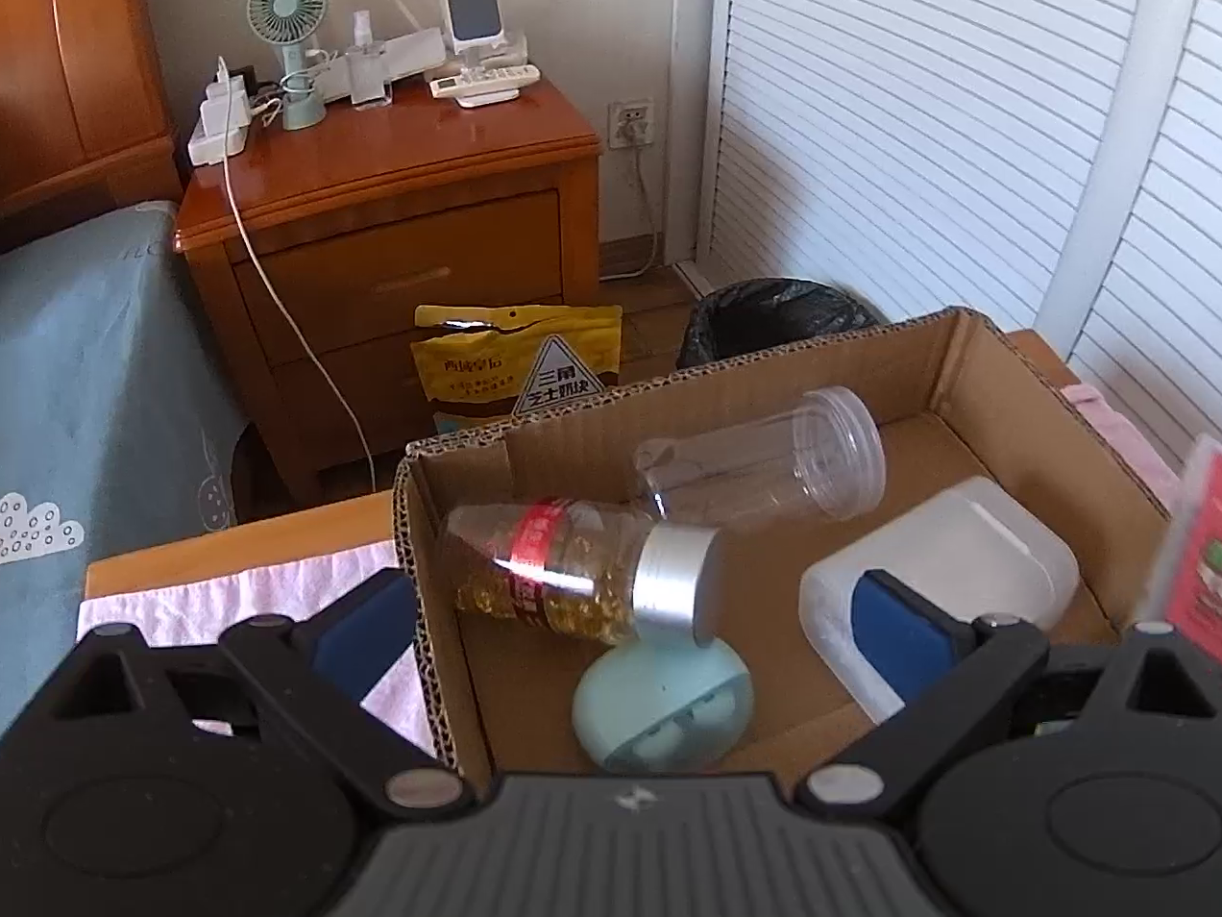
How far is the cardboard box seen at (955, 397) from where the picture was taken?
About 32.0 centimetres from the camera.
How far is the cardboard box seen at (955, 397) from the jar seen at (571, 566)?
It comes to 21.0 centimetres.
Can you tell me whether the nightstand seen at (373, 214) or the jar seen at (571, 566) is closer to the camera?
The jar is closer.
